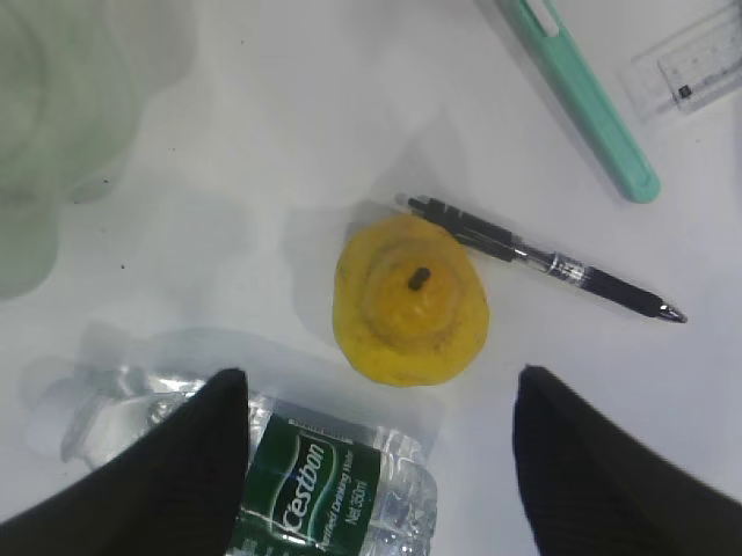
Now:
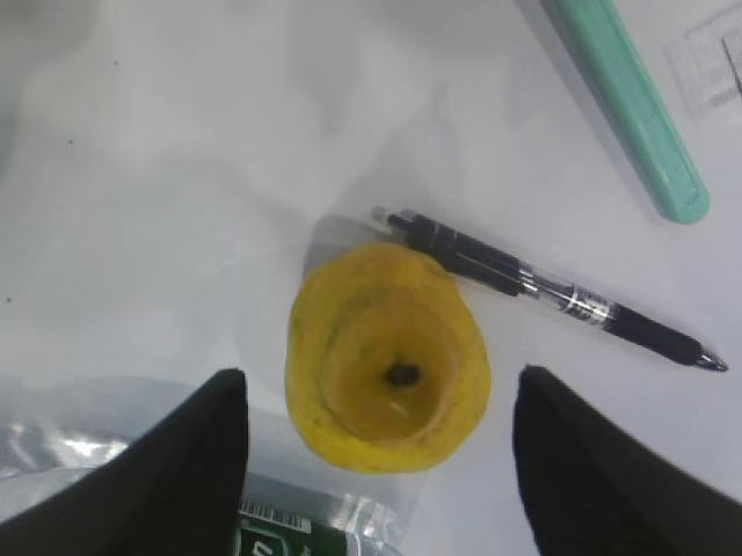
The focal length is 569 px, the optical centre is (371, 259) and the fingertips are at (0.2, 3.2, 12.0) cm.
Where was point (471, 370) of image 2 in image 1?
[471, 299]
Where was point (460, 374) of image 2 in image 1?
[463, 300]
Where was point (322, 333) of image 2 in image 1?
[362, 273]
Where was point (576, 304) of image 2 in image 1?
[557, 265]
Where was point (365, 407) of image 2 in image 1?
[395, 321]
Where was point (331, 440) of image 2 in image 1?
[368, 352]
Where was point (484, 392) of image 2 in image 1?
[483, 322]
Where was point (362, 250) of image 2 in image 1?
[389, 218]
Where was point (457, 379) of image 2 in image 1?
[461, 302]
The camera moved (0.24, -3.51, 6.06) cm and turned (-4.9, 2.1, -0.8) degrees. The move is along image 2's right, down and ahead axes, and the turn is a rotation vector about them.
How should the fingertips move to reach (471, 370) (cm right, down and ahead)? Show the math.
Match in image 1: (471, 299)
Lens distortion: small
With the camera's turn undone = (471, 299) rotated by (4.9, -2.1, 0.8) degrees = (449, 251)
Parallax in y = 251 − 370 = -119 px
Pixels from centre = 251 − 259 = -8 px
Depth = (focal length × move down − pixels from centre × move ahead) ÷ parallax = (569 × (-3.51) − (-8) × 6.06) ÷ (-119) = (-1997.19 − (-48.48)) ÷ (-119) = -1948.71 ÷ (-119) = 16.4 cm
Right of the camera = (x − centre x) × depth ÷ focal length = (471 − 371) × 16.4 ÷ 569 = 2.9 cm
Down from the camera = (y − centre y) × depth ÷ focal length = (370 − 259) × 16.4 ÷ 569 = 3.2 cm
From the fingertips = (right, down, depth) − fingertips = (2.9, 3.2, 16.4) − (0.2, 3.2, 12.0) = (2.7, 0.0, 4.4) cm
Between the fingers? no
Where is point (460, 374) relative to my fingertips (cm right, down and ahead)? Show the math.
Match in image 1: (463, 300)
Lens distortion: small
With the camera's turn undone = (463, 300) rotated by (4.9, -2.1, 0.8) degrees = (441, 252)
Parallax in y = 252 − 374 = -122 px
Pixels from centre = 252 − 259 = -7 px
Depth = (focal length × move down − pixels from centre × move ahead) ÷ parallax = (569 × (-3.51) − (-7) × 6.06) ÷ (-122) = (-1997.19 − (-42.42)) ÷ (-122) = -1954.77 ÷ (-122) = 16.0 cm
Right of the camera = (x − centre x) × depth ÷ focal length = (460 − 371) × 16.0 ÷ 569 = 2.5 cm
Down from the camera = (y − centre y) × depth ÷ focal length = (374 − 259) × 16.0 ÷ 569 = 3.2 cm
From the fingertips = (right, down, depth) − fingertips = (2.5, 3.2, 16.0) − (0.2, 3.2, 12.0) = (2.3, 0.0, 4.0) cm
Between the fingers? no
